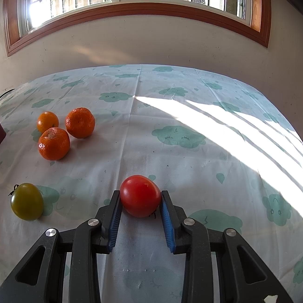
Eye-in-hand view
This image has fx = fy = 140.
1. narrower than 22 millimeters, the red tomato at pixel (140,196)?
no
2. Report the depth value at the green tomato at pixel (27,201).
about 94 millimeters
